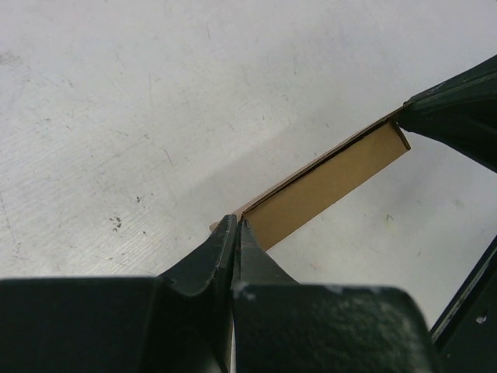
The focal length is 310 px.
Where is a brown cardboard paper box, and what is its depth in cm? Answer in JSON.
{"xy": [275, 214], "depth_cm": 16.7}
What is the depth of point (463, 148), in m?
0.171
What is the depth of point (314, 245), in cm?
28.7
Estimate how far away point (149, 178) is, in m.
0.264
